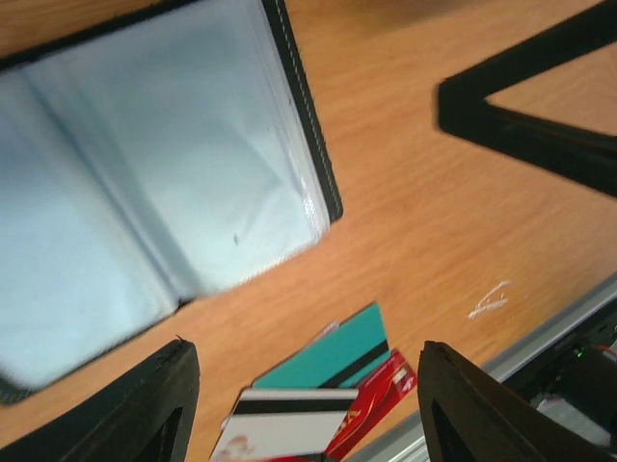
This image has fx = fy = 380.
Given 62 centimetres, is the spot at pixel (463, 320) nearer the camera than that?
Answer:
yes
Is it the spot at pixel (546, 208) or the spot at pixel (23, 375) that's closer to the camera?
Answer:
the spot at pixel (23, 375)
From the camera's point of view, is the spot at pixel (410, 311) or the spot at pixel (439, 138) farther away?
Answer:
the spot at pixel (410, 311)
The spot at pixel (471, 198) is how far from the camera?
Answer:
22.7 centimetres
